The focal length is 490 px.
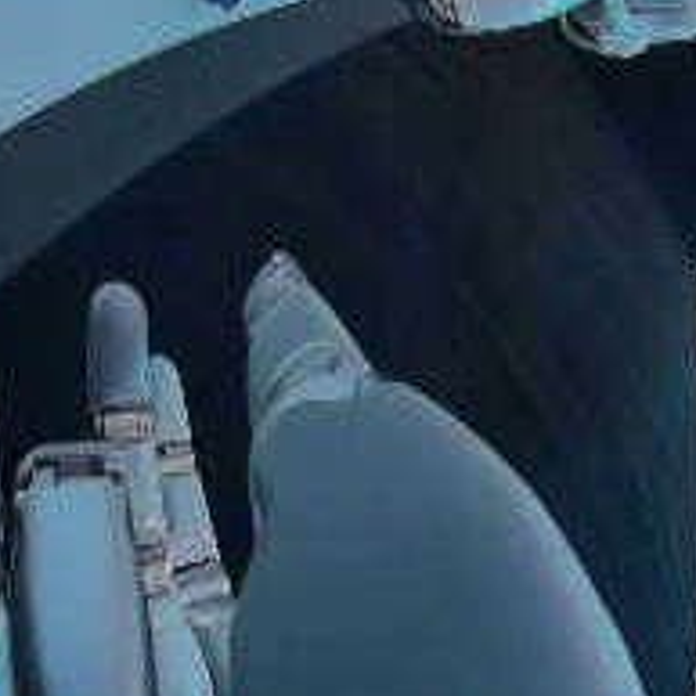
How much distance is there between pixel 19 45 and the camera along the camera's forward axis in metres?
0.170

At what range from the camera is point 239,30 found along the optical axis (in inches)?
13.31

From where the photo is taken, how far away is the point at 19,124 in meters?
0.205

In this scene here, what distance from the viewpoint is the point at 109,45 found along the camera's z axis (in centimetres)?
22.8

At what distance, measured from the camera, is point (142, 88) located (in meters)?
0.269

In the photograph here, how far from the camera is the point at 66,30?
0.631 ft

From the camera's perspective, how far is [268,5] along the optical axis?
35.4 cm

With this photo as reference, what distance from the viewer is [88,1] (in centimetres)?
19.2

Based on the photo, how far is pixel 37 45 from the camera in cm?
18.1
